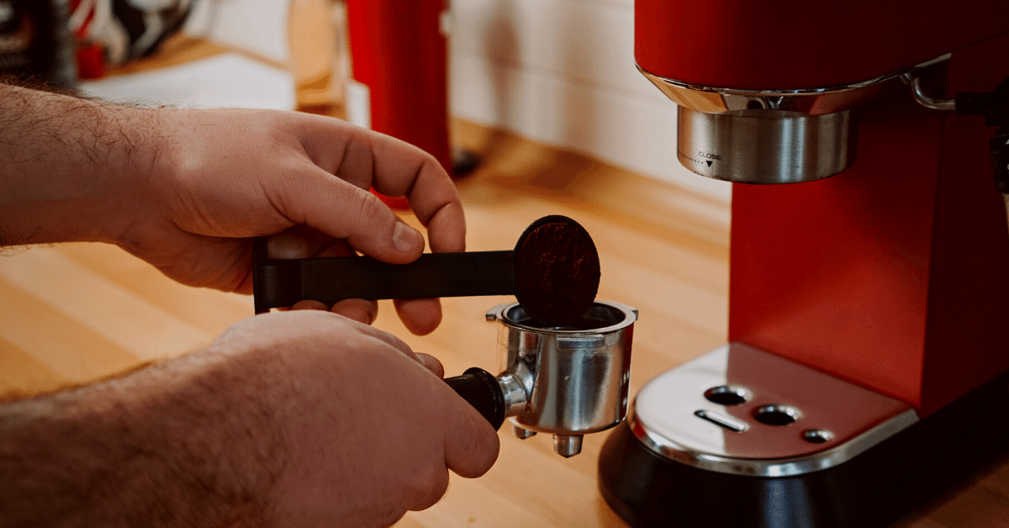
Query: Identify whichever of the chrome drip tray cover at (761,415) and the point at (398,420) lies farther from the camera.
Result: chrome drip tray cover at (761,415)
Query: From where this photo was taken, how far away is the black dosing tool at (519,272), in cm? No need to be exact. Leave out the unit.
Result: 66
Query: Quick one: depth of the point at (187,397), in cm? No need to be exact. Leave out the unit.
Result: 57
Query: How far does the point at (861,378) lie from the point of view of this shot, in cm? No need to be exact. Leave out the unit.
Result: 75
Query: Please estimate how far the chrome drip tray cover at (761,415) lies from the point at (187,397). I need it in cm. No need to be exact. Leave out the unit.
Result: 29
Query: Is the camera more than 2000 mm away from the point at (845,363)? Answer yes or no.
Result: No.
